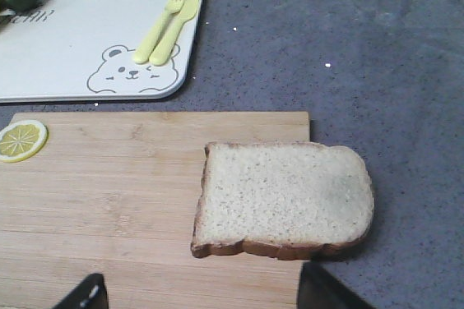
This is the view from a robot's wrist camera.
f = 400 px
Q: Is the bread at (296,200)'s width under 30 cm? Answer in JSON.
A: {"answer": true}
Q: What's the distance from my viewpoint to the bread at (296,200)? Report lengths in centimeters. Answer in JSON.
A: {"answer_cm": 32.5}
